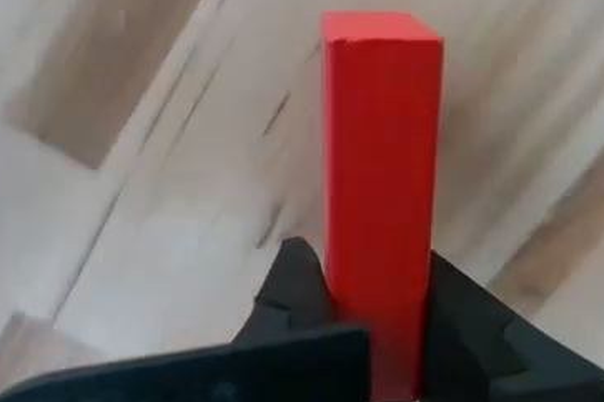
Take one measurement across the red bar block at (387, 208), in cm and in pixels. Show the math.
Actual size ≈ 1.5 cm
Opposite edges: (326, 208), (431, 208)
Apparent size = 431 − 326 = 105 px
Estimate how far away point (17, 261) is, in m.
0.119
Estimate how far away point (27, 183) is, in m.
0.114
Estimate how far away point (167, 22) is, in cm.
10.5
